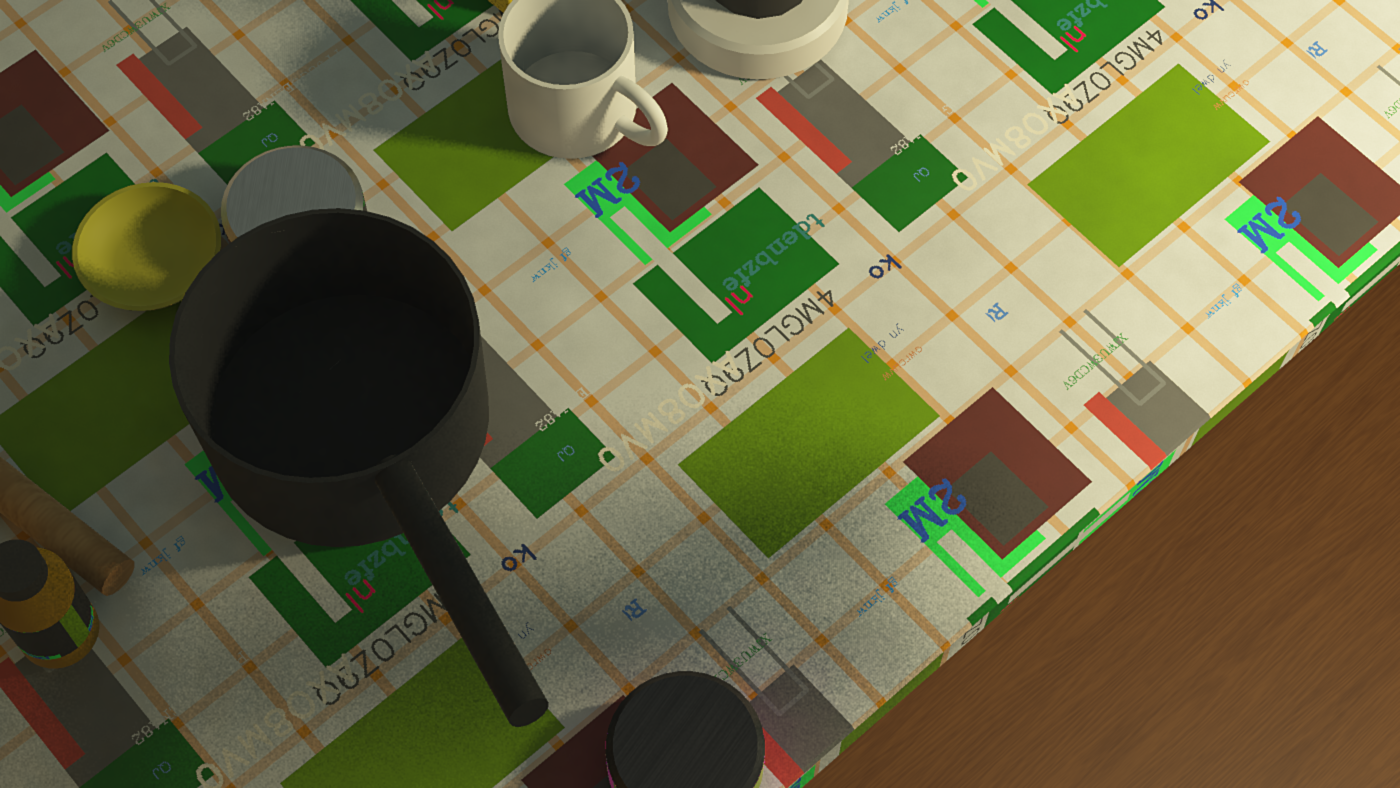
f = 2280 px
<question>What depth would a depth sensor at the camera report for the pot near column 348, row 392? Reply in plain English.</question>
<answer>The camera sees the pot near column 348, row 392 at a depth of 134 cm.</answer>
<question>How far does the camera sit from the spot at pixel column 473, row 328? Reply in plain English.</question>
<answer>The camera is separated from the spot at pixel column 473, row 328 by 127 cm.</answer>
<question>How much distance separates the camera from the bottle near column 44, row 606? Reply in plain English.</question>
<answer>The distance from the camera to the bottle near column 44, row 606 is 120 cm.</answer>
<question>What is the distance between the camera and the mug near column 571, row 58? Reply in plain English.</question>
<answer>From the lens, the mug near column 571, row 58 is about 144 cm away.</answer>
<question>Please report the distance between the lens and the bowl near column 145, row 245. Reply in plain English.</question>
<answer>The depth of the bowl near column 145, row 245 is 138 cm.</answer>
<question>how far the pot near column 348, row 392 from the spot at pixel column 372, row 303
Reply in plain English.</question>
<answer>Between the pot near column 348, row 392 and the spot at pixel column 372, row 303, the distance is 6 cm.</answer>
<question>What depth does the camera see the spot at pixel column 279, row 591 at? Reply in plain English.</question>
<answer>The camera sees the spot at pixel column 279, row 591 at a depth of 128 cm.</answer>
